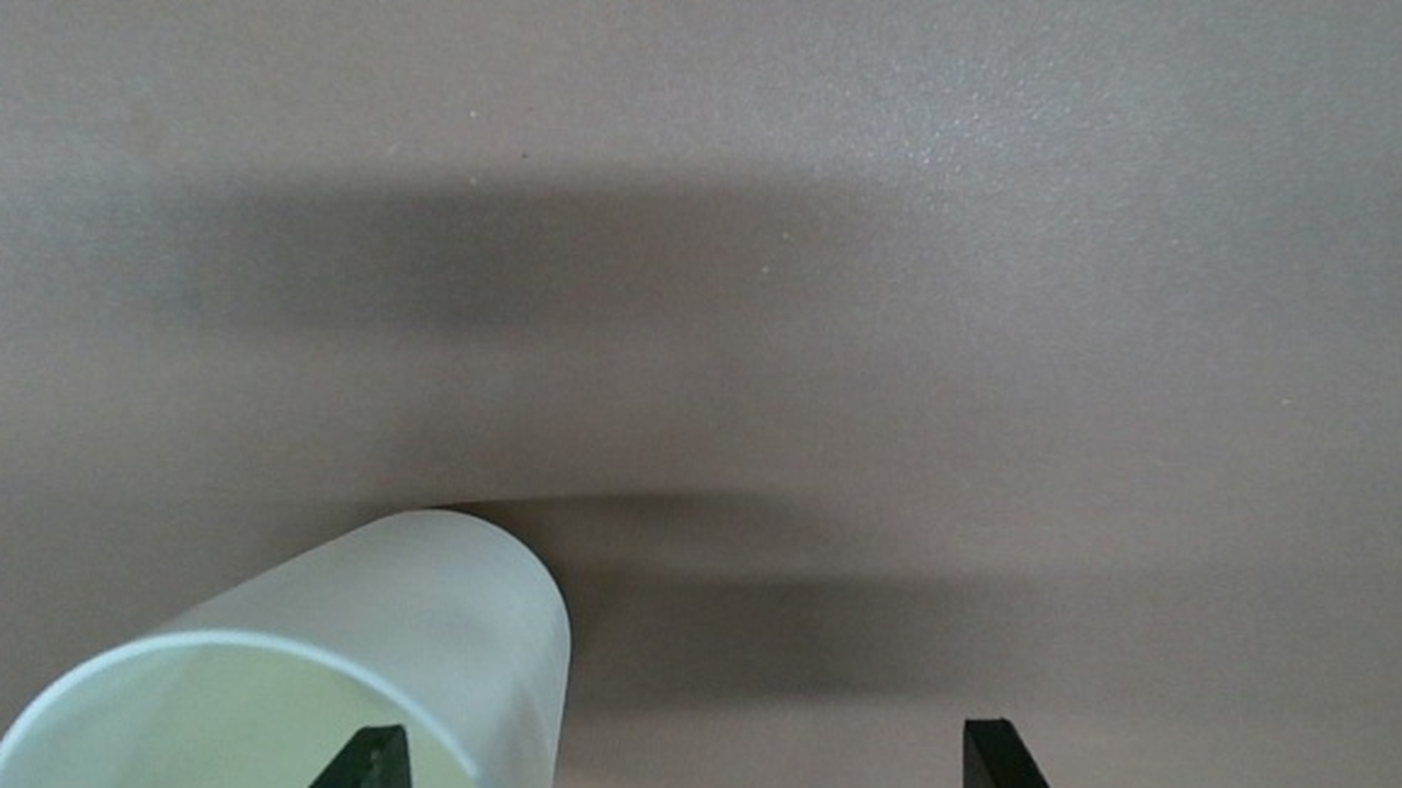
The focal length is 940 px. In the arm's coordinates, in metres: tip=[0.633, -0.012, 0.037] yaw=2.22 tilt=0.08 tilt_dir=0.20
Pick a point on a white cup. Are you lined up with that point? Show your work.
White cup: pixel (168, 752)
Where the gripper would land: (702, 635)
Gap right in the image ~ -0.088 m
Gap up in the image ~ -0.001 m
Image right, in the arm's axes = (cos(yaw), sin(yaw)) = (cos(2.22), sin(2.22)) = (-0.605, 0.797)
Image up, in the arm's axes = (-sin(yaw), cos(yaw)) = (-0.797, -0.605)
Move = gap right * image right + gap up * image up = -0.088 * (-0.605, 0.797) + (-0.001) * (-0.797, -0.605) = (0.054, -0.070) m
Target = tip + move = (0.633, -0.012) + (0.054, -0.070) = (0.687, -0.082) m
Distance to move = sqrt(0.054**2 + (-0.070)**2) = 0.088 m
Lined up (within 0.02 m)? 0.088 >= 0.02, so no
